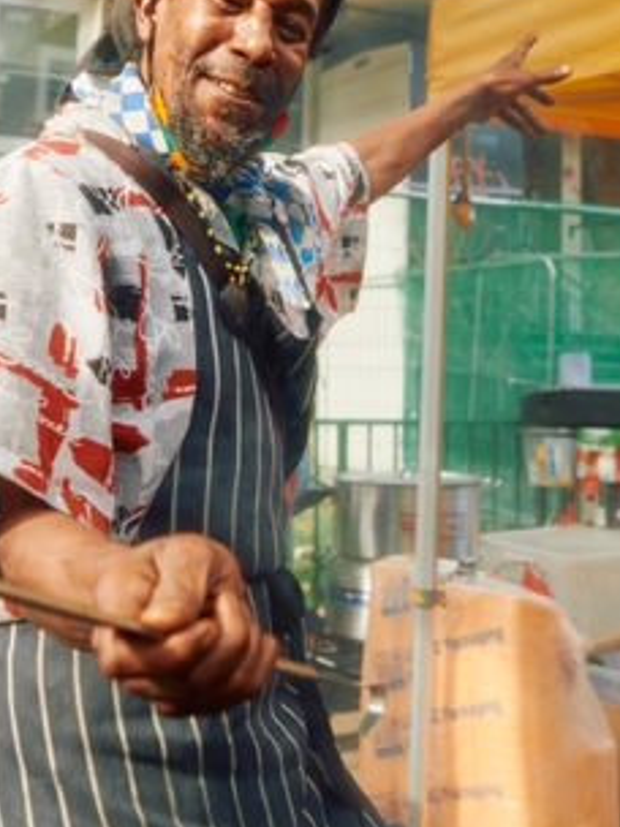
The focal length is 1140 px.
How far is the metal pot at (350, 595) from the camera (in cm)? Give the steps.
Opposite edges: (351, 559), (344, 638)
Real size ≈ 37.2 cm
Size in pixels = sqrt((351 - 344)^2 + (638 - 559)^2) = 79 px
Distance = focal length * real size / size in pixels = 1140 * 37.2 / 79 = 536.8 cm
